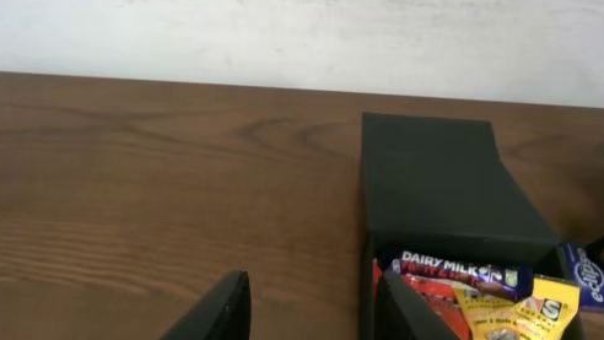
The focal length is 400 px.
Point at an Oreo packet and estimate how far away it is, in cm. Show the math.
Location: (597, 301)
Opposite edges: (579, 247), (599, 310)
Size in pixels = sqrt((599 - 579)**2 + (310 - 247)**2) = 66 px
Real size ~ 6.9 cm
Depth = focal length * real size / size in pixels = 400 * 6.9 / 66 = 41.8 cm
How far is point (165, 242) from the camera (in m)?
0.496
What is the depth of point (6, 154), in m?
0.580
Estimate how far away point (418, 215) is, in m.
0.442
